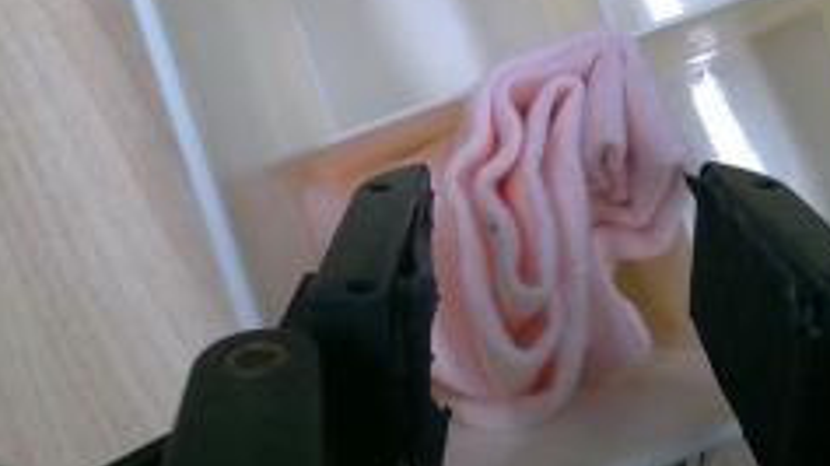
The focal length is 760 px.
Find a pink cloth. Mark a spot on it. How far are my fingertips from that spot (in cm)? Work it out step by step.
Where the fingertips would meet: pixel (559, 215), depth ~ 11.2 cm
Pink cloth: pixel (558, 187), depth ~ 12.1 cm
Forward = object depth - fingertip depth = 12.1 - 11.2 = 0.9 cm
Right of the fingertips ~ 0.1 cm
Down from the fingertips ~ -0.4 cm
Total distance = sqrt(forward**2 + right**2 + down**2) = sqrt(0.9**2 + 0.1**2 + (-0.4)**2) = 1.0 cm
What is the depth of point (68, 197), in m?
0.174
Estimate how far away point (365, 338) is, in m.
0.070
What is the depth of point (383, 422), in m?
0.072
